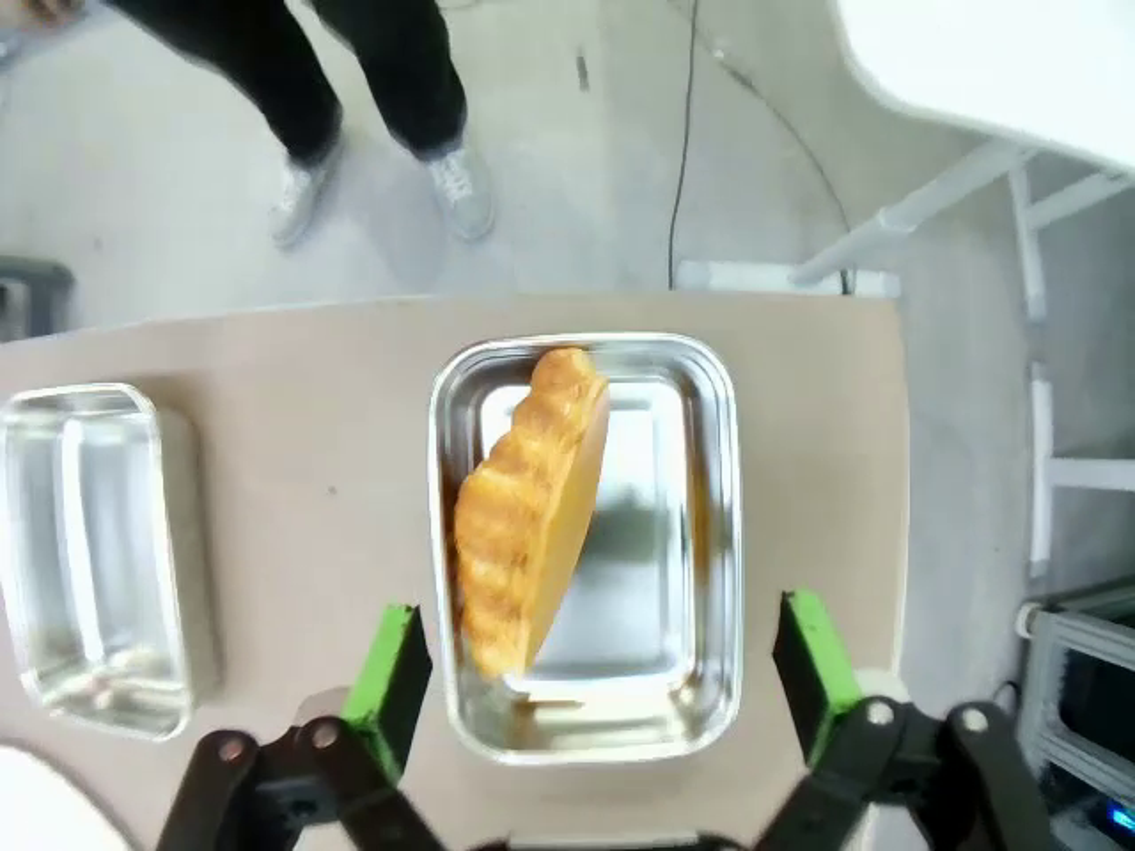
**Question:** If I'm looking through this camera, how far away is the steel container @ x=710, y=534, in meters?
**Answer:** That's 0.285 m.

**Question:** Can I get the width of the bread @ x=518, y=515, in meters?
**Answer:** About 0.057 m, judging by the image.

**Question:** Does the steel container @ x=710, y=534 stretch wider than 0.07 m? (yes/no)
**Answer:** yes

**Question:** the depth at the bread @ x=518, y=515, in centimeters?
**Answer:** Roughly 24.1 cm from the viewpoint.

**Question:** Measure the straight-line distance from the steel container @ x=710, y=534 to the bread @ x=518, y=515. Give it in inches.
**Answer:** The distance is about 3.8 in.

